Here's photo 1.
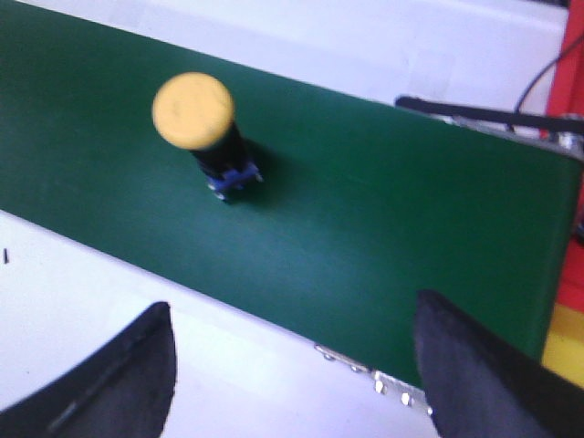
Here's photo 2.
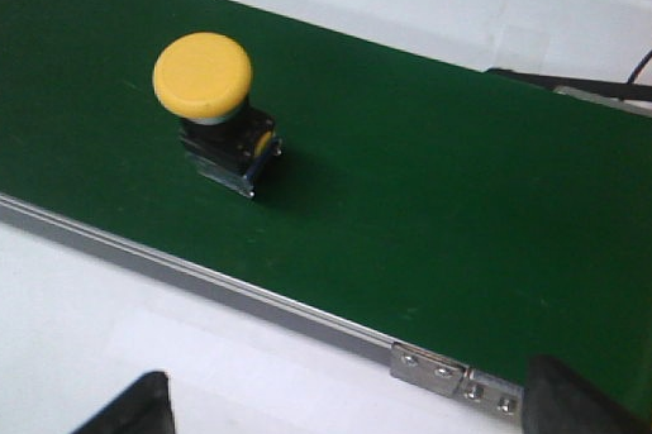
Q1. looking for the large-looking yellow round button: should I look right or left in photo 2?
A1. left

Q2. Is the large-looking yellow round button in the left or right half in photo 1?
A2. left

